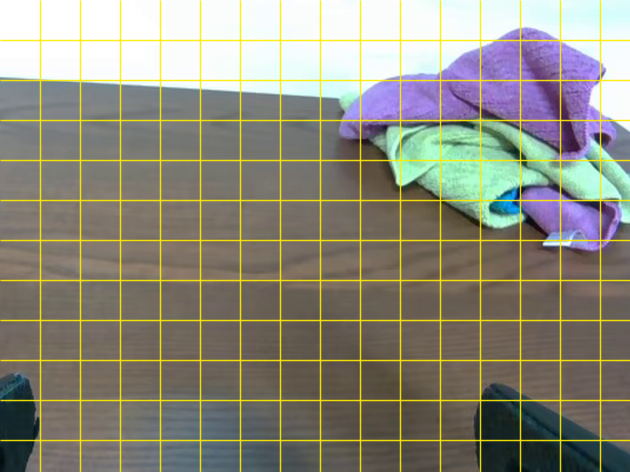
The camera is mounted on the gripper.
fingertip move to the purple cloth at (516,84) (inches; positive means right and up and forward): (+8.8, +1.6, +13.3)
